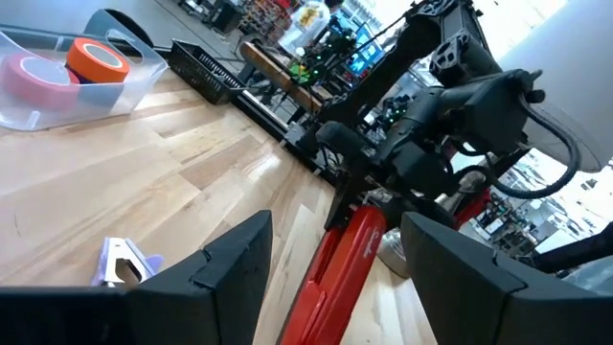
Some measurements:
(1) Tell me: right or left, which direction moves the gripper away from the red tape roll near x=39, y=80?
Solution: right
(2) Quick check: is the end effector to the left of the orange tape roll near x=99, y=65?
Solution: No
